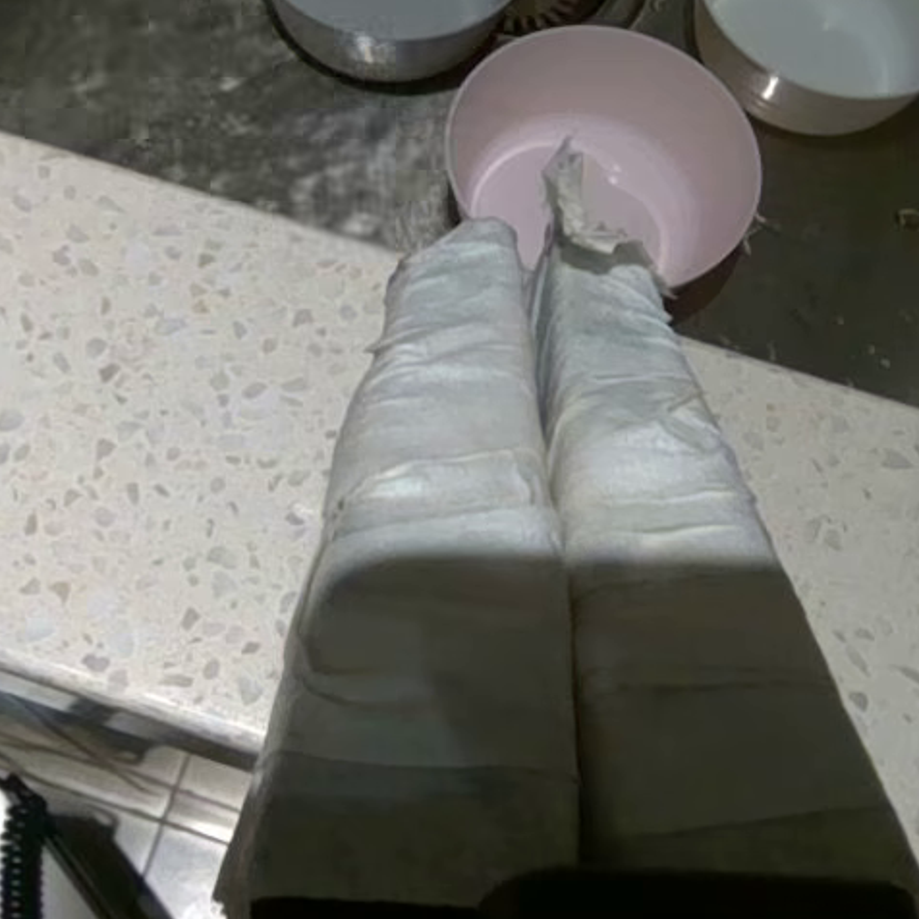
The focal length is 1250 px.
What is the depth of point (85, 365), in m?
0.222
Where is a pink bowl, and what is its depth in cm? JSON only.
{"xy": [597, 85], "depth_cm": 52.7}
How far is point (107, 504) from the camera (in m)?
0.212
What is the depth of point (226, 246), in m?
0.234
